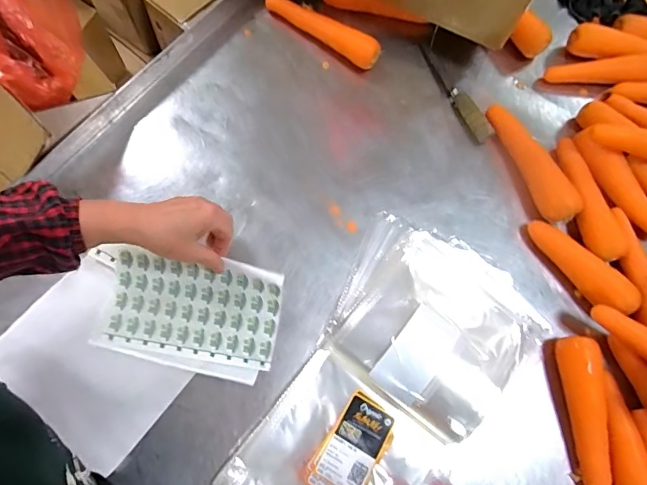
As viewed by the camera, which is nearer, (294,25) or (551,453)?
(551,453)

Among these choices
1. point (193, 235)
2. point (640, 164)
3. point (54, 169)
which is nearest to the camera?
point (193, 235)

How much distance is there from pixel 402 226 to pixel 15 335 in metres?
0.509

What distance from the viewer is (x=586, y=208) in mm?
591

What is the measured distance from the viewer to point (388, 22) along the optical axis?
0.684m

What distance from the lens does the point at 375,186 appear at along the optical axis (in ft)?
2.035

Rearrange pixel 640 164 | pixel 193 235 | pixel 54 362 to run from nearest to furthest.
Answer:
1. pixel 193 235
2. pixel 54 362
3. pixel 640 164

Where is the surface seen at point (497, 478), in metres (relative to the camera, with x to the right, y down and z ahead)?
(0.207, 0.283, 0.500)

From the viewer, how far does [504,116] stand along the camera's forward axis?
62.9 centimetres

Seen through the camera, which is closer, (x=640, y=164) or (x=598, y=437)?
(x=598, y=437)

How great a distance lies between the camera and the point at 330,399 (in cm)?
50.3

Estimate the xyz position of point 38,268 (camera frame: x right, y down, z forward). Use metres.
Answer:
(-0.283, 0.026, 0.416)

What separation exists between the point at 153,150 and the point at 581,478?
27.90 inches

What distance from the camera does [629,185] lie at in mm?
605

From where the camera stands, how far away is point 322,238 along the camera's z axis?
0.591 m

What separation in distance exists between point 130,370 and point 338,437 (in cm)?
26.2

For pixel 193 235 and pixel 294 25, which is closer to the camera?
pixel 193 235

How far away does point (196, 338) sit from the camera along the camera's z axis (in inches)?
20.52

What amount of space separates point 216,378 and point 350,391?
0.540 ft

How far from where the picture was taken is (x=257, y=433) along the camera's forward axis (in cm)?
48.8

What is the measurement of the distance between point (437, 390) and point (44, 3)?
73.3 cm

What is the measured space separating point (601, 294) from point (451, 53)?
1.386ft

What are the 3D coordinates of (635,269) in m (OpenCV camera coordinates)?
(0.424, 0.037, 0.570)
